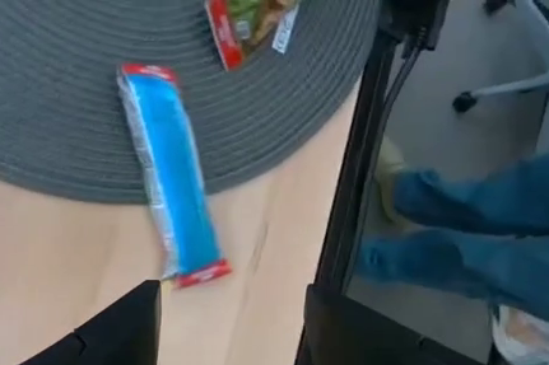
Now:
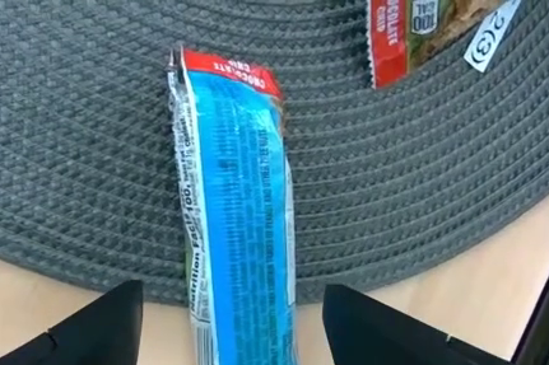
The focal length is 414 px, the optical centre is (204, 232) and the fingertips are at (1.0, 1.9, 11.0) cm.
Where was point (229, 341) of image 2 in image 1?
[174, 209]
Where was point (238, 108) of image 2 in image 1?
[157, 91]
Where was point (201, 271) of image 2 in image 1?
[152, 179]
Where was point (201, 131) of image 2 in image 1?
[141, 105]
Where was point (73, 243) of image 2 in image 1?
[81, 178]
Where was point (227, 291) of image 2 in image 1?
[170, 189]
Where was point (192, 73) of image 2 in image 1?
[131, 76]
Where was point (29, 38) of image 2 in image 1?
[34, 67]
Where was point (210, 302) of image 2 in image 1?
[161, 194]
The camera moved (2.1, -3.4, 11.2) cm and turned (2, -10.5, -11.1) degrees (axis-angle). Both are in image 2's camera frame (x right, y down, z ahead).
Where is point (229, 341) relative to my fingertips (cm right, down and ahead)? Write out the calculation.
Match in image 1: (174, 209)
Lens distortion: small
With the camera's turn undone = (174, 209) rotated by (-2, 10.5, 11.1) degrees = (253, 225)
Disparity in y = 225 - 341 = -116 px
Pixels from centre = 225 - 232 = -7 px
Depth = (focal length * move down - pixels from centre * move ahead) / disparity = (414 * (-3.4) - (-7) * 11.2) / (-116) = (-1407.6 - (-78.4)) / (-116) = -1329.2 / (-116) = 11.5 cm
Right of the camera = (x - centre x) * depth / focal length = (229 - 204) * 11.5 / 414 = 0.7 cm
Down from the camera = (y - centre y) * depth / focal length = (341 - 232) * 11.5 / 414 = 3.0 cm
From the fingertips = (right, down, depth) - fingertips = (0.7, 3.0, 11.5) - (1.0, 1.9, 11.0) = (-0.3, 1.1, 0.5) cm
Is that point where the fingertips would close? maybe
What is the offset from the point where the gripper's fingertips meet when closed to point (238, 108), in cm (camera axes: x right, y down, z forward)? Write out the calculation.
Match in image 1: (157, 91)
Lens distortion: small
With the camera's turn undone = (157, 91) rotated by (-2, 10.5, 11.1) degrees = (259, 108)
Disparity in x = 259 - 238 = 21 px
Pixels from centre = 259 - 204 = 55 px
Depth = (focal length * move right - pixels from centre * move ahead) / disparity = (414 * 2.1 - 55 * 11.2) / 21 = (869.4 - 616) / 21 = 253.4 / 21 = 12.1 cm
Right of the camera = (x - centre x) * depth / focal length = (238 - 204) * 12.1 / 414 = 1.0 cm
Down from the camera = (y - centre y) * depth / focal length = (108 - 232) * 12.1 / 414 = -3.6 cm
From the fingertips = (right, down, depth) - fingertips = (1.0, -3.6, 12.1) - (1.0, 1.9, 11.0) = (0.0, -5.5, 1.1) cm
Is that point where the fingertips would close? no
